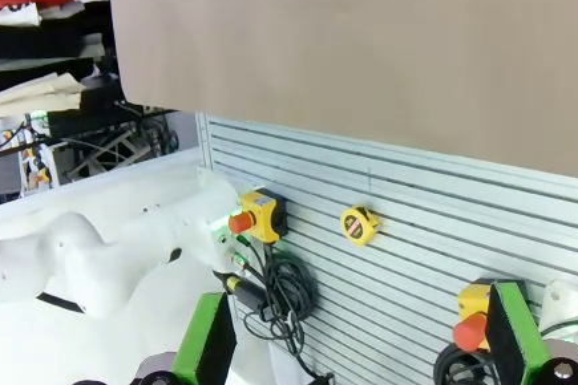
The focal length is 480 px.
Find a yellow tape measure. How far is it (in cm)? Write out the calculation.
Pixel: (359, 225)
Endpoints: (345, 211), (372, 238)
Apparent size = sqrt((372 - 345)^2 + (238 - 211)^2) = 38 px
Physical size ≈ 6.1 cm
Distance from the camera = focal length * physical size / apparent size = 480 * 6.1 / 38 = 77.1 cm
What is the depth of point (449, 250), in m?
0.652
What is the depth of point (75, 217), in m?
0.795
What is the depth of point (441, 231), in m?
0.652
